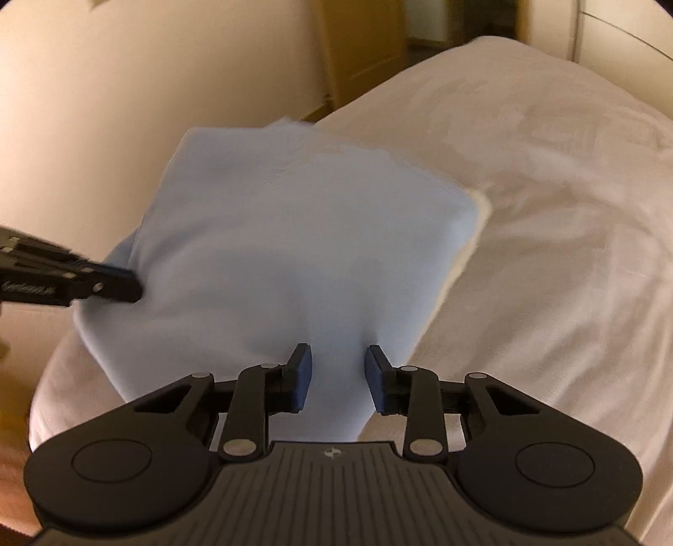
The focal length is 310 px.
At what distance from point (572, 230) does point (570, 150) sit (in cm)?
13.9

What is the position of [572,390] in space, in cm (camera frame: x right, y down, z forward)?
(20.0, 8.0, 19.6)

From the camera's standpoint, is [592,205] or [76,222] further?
[76,222]

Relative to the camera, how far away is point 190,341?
170 mm

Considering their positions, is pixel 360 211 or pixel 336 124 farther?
pixel 336 124

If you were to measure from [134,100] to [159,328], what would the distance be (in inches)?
40.71

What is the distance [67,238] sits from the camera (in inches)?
31.78

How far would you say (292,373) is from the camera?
10.9 centimetres

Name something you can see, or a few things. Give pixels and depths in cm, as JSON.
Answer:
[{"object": "garment", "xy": [303, 235], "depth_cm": 19.1}]

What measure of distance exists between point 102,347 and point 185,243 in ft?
0.306

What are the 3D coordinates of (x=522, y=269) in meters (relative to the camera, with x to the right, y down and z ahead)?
(0.178, -0.022, 0.255)

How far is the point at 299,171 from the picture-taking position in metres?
0.212

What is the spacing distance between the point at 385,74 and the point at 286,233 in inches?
72.53

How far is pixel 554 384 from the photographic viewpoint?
20.3 cm

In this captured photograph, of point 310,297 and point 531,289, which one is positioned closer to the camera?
point 310,297

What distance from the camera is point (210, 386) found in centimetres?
8.9

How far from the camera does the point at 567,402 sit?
0.193 m

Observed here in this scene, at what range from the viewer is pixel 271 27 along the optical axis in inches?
36.91
